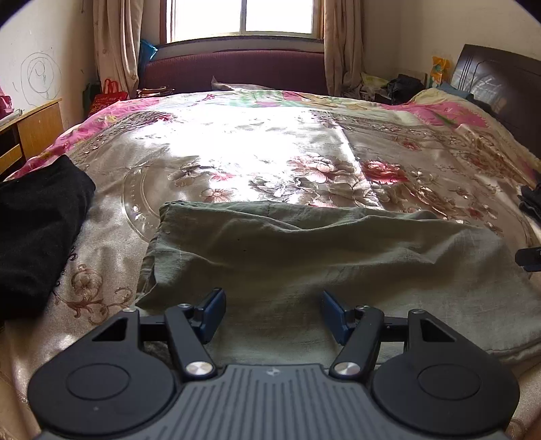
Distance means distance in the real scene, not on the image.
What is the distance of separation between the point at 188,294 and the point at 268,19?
254.2 centimetres

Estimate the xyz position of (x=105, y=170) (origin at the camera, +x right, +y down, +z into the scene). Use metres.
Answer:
(-0.276, -0.107, 0.341)

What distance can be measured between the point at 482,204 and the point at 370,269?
380 millimetres

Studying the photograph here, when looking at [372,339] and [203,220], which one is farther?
[203,220]

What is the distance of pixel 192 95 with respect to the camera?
101.1 centimetres

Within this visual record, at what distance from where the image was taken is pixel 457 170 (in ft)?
1.652

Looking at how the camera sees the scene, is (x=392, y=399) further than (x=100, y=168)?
No

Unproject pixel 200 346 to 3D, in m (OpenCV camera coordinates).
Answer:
(-0.022, 0.035, 0.071)

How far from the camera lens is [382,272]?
0.551 ft

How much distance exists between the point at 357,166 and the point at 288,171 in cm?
13.1

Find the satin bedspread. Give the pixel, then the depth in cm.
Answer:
(236, 135), 48.9 cm

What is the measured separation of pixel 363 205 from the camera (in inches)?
12.14

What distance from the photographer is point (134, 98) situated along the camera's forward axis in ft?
5.351

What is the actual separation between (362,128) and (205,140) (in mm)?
436

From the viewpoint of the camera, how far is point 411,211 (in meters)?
0.312

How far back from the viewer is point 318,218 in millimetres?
204

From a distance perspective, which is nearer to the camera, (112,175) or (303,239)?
(303,239)

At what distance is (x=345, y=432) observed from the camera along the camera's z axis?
0.038 meters
